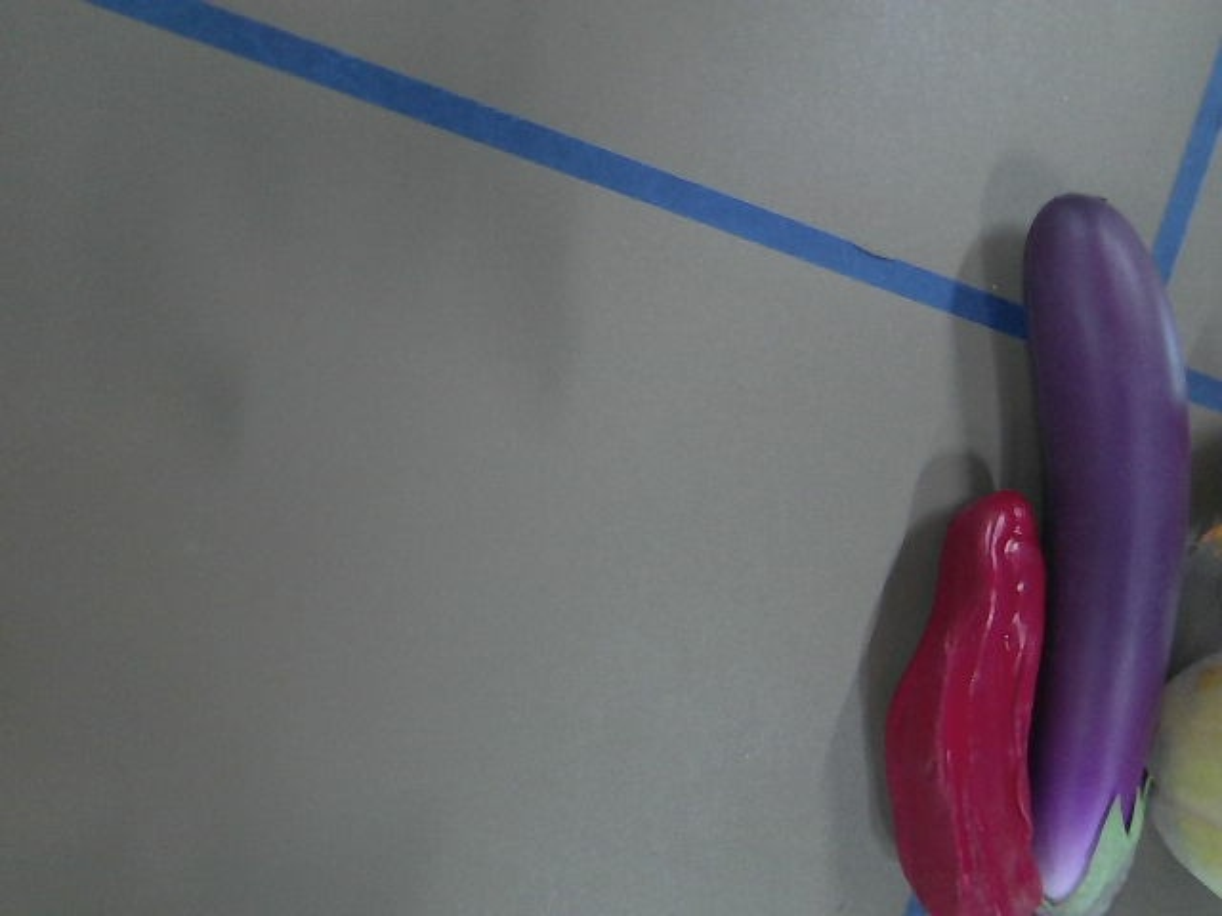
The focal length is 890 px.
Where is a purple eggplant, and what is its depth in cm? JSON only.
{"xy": [1104, 342], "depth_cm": 25.0}
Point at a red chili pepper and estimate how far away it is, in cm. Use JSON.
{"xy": [961, 707], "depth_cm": 26.4}
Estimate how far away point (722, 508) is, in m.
0.271
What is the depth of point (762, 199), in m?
0.258
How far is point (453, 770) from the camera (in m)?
0.269
